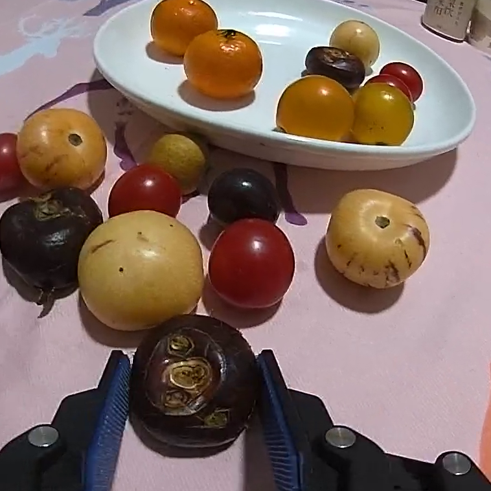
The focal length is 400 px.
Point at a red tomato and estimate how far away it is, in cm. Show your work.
Location: (251, 262)
Edges: (251, 218), (251, 310)
Apparent size = 310 − 218 = 92 px
Actual size ≈ 3.1 cm
Distance from the camera = focal length × actual size / apparent size = 400 × 3.1 / 92 = 13.5 cm
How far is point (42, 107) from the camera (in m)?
0.233
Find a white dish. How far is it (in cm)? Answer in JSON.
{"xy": [436, 144], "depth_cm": 15.8}
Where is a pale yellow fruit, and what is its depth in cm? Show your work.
Location: (140, 271)
Edges: (78, 285), (201, 254)
Apparent size = √((201 − 78)² + (285 − 254)²) = 127 px
Actual size ≈ 4.1 cm
Distance from the camera = focal length × actual size / apparent size = 400 × 4.1 / 127 = 12.9 cm
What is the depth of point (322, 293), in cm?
15.0
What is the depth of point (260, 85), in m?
0.239
